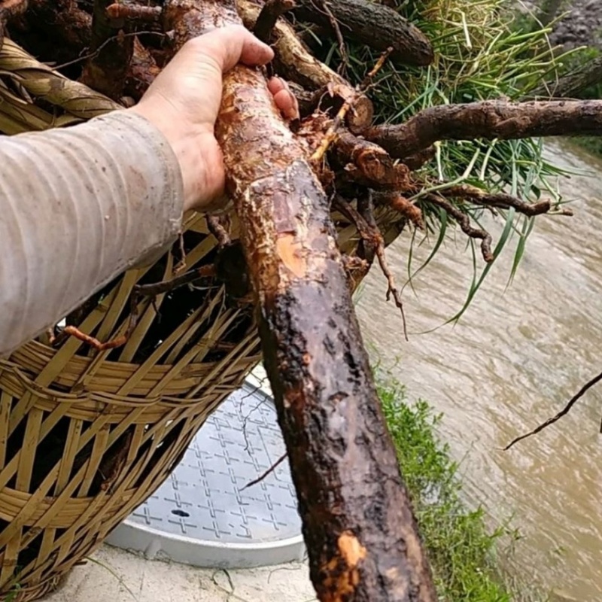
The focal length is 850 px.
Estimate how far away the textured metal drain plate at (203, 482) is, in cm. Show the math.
Endpoints: (106, 541), (303, 541)
Physical size ≈ 27.5 cm
Size in pixels = 303 - 106 = 197 px
Depth = focal length × physical size / size in pixels = 850 × 27.5 / 197 = 118.7 cm
